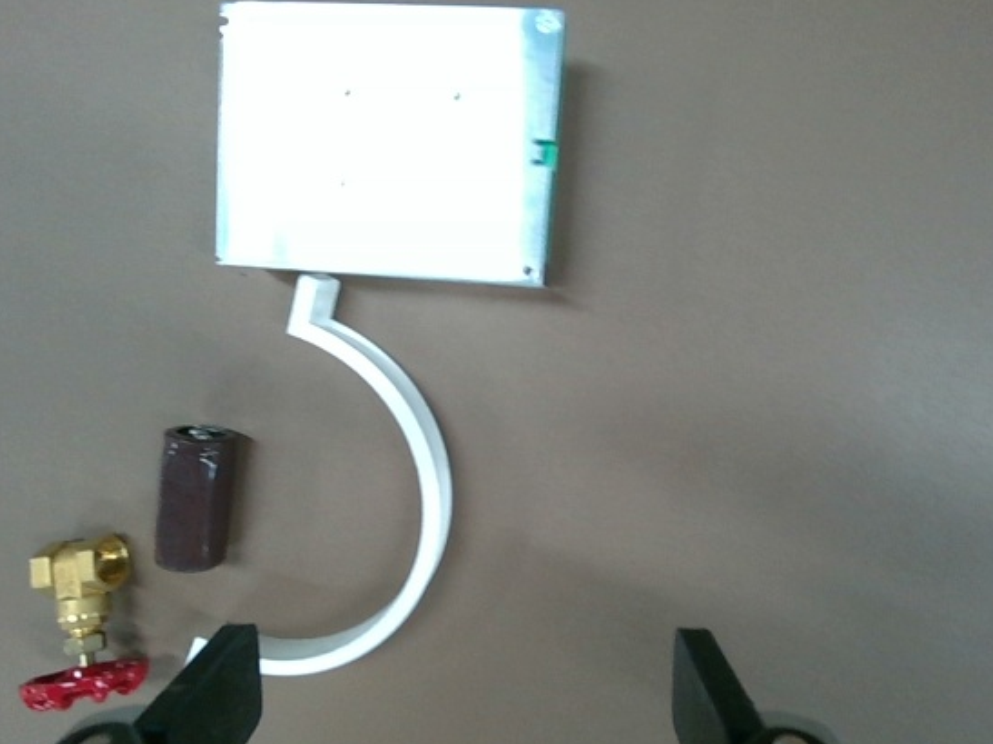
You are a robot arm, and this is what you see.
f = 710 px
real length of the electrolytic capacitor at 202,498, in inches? 2.6in
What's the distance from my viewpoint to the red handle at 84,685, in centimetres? 30.9cm
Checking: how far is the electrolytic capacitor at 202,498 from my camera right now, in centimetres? 30.9cm
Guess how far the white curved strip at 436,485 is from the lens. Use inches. 11.6in
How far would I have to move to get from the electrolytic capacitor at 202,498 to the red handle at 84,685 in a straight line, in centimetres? 9.9cm
